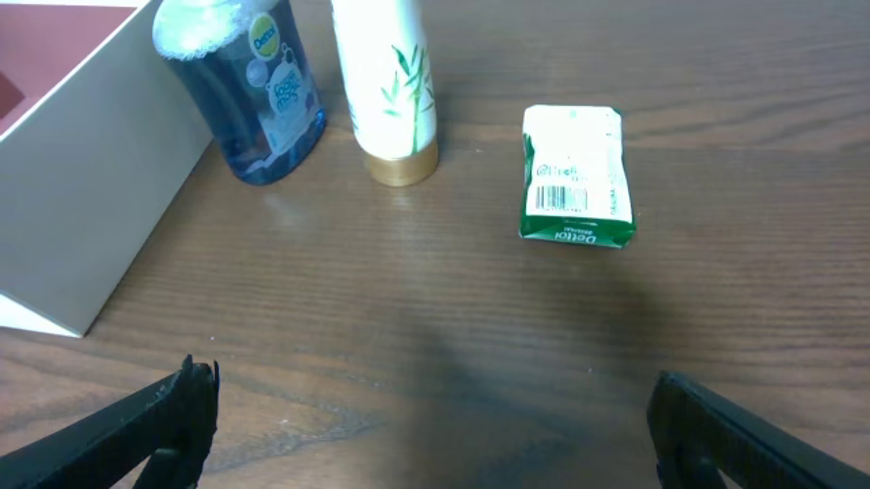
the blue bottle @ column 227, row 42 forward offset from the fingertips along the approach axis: 16.3 cm
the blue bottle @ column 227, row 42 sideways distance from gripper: left 10.1 cm
